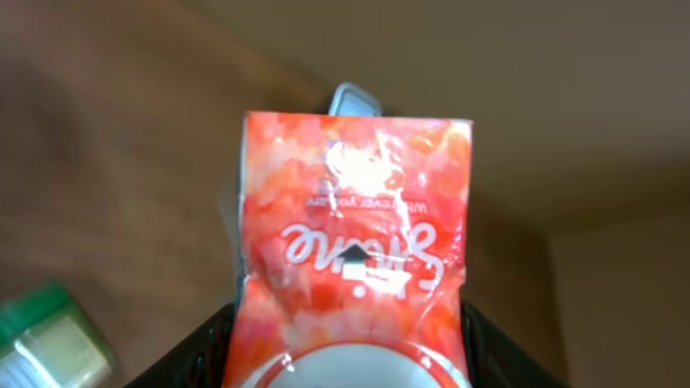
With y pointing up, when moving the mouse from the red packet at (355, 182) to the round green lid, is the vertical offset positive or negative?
Negative
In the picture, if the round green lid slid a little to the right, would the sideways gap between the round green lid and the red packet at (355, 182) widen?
No
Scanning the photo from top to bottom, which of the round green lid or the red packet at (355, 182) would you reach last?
The round green lid
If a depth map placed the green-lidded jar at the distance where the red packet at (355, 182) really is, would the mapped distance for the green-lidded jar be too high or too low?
Too low
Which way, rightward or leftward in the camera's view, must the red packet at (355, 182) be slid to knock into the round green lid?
Leftward
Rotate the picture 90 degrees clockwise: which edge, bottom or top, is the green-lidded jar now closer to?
Top
